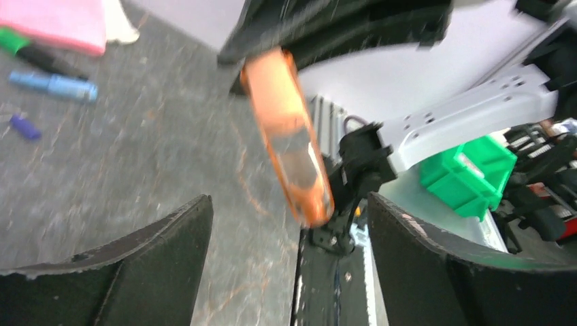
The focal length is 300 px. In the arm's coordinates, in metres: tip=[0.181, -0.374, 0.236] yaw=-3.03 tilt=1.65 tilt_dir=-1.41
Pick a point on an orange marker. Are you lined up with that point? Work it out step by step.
Orange marker: pixel (269, 79)
Where the gripper would land if it went straight down: (289, 200)
Gap right in the image ≈ -0.032 m
Gap up in the image ≈ 0.029 m
Image right, in the arm's axes = (cos(yaw), sin(yaw)) = (cos(-3.03), sin(-3.03)) = (-0.994, -0.111)
Image up, in the arm's axes = (-sin(yaw), cos(yaw)) = (0.111, -0.994)
Move = gap right · image right + gap up · image up = -0.032 · (-0.994, -0.111) + 0.029 · (0.111, -0.994) = (0.035, -0.025) m
Target = tip + move = (0.181, -0.374) + (0.035, -0.025) = (0.216, -0.399) m
Length of the move = √(0.035² + (-0.025)²) = 0.043 m
Lined up (within 0.02 m)? 0.043 ≥ 0.02, so no
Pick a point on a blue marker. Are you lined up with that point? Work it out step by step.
Blue marker: pixel (79, 89)
Where the gripper would land if it went straight down: (289, 200)
Gap right in the image ≈ -0.199 m
Gap up in the image ≈ 0.234 m
Image right, in the arm's axes = (cos(yaw), sin(yaw)) = (cos(-3.03), sin(-3.03)) = (-0.994, -0.111)
Image up, in the arm's axes = (-sin(yaw), cos(yaw)) = (0.111, -0.994)
Move = gap right · image right + gap up · image up = -0.199 · (-0.994, -0.111) + 0.234 · (0.111, -0.994) = (0.224, -0.211) m
Target = tip + move = (0.181, -0.374) + (0.224, -0.211) = (0.405, -0.585) m
Length of the move = √(0.224² + (-0.211)²) = 0.308 m
Lined up (within 0.02 m)? 0.308 ≥ 0.02, so no
